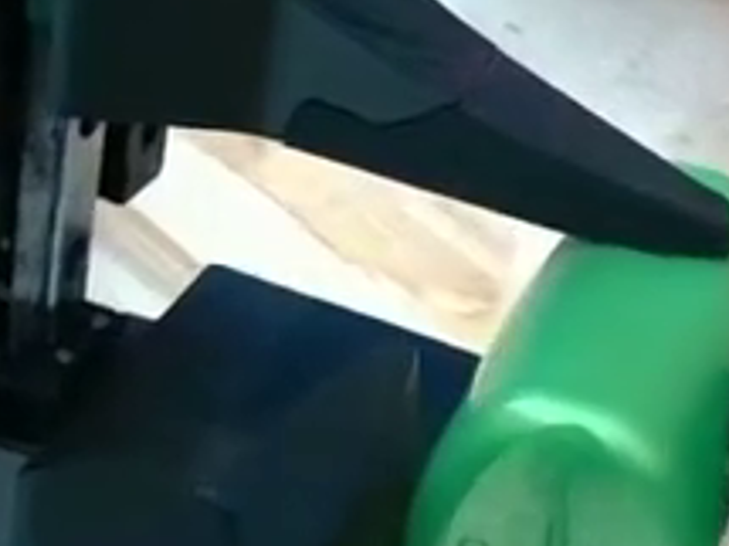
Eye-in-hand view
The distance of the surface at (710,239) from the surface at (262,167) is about 0.341 m.
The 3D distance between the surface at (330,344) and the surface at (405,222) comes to 0.227 m.
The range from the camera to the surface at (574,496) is 0.089 m.
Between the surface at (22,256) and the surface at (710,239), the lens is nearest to the surface at (710,239).
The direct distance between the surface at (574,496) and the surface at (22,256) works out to 0.083 m.
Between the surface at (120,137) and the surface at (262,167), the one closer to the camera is the surface at (120,137).
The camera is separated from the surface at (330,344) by 0.159 m.
